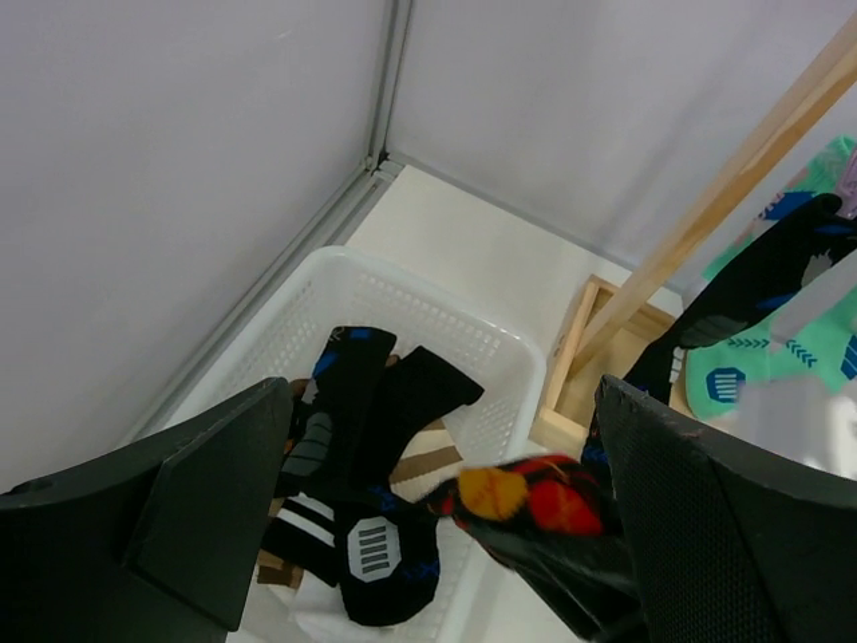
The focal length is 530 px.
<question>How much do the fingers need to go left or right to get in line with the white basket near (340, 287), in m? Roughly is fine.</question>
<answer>0.11 meters to the left</answer>
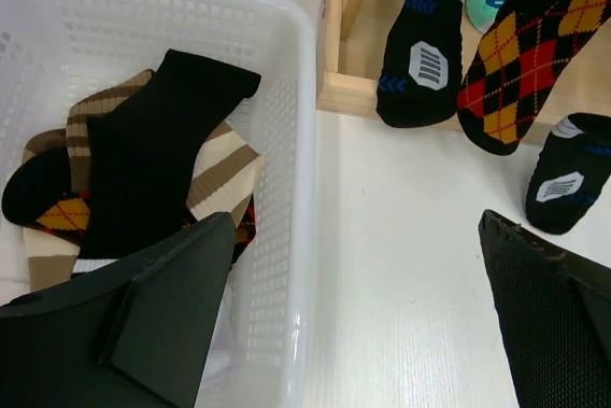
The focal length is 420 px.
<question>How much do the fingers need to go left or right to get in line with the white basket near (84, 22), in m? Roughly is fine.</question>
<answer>0.23 meters to the left</answer>
